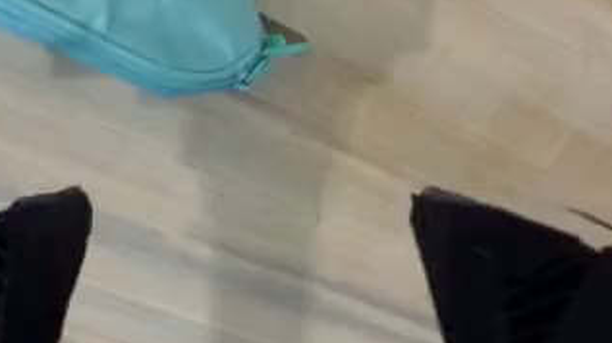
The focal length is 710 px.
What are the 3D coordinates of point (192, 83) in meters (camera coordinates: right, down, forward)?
(-0.047, -0.036, 0.289)

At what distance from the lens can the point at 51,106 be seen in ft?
1.134

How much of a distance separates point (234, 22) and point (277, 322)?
0.761 ft

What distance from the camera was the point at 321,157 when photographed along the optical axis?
0.400 m

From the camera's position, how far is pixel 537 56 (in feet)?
1.308

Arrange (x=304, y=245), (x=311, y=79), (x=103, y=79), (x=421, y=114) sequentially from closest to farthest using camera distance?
(x=103, y=79), (x=311, y=79), (x=421, y=114), (x=304, y=245)

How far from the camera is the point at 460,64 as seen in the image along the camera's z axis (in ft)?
1.277

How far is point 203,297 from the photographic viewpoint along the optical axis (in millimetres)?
435

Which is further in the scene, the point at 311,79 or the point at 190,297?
the point at 190,297

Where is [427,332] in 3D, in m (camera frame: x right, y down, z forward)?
(0.083, 0.111, 0.496)

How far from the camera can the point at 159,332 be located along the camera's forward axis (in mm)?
441

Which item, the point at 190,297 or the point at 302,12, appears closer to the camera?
the point at 302,12

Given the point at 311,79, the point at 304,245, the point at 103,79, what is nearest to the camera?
the point at 103,79

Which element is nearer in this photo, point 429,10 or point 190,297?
point 429,10

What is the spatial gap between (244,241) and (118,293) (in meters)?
0.082

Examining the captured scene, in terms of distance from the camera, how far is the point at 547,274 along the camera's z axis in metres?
0.149

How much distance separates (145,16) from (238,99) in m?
0.099

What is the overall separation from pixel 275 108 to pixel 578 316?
0.259m

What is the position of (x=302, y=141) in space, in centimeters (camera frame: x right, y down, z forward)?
(-0.3, -1.7, 39.2)

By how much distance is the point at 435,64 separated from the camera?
38.5cm

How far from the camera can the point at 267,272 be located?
435 mm

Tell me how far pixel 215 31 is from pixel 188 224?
0.147m
